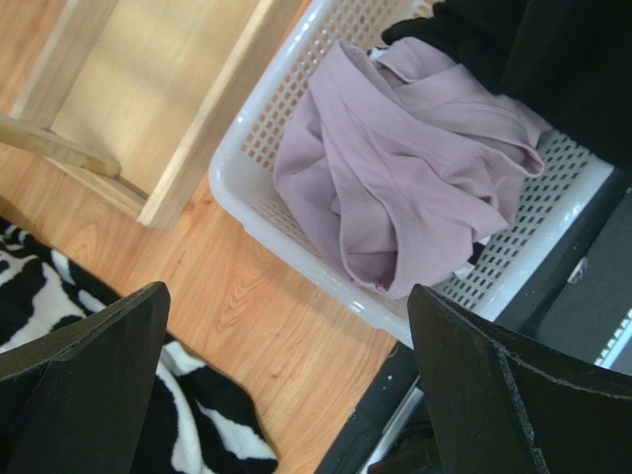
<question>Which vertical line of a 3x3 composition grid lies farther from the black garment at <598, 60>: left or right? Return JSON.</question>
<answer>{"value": "left"}</answer>
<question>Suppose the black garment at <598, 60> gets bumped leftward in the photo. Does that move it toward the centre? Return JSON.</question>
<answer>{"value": "yes"}</answer>
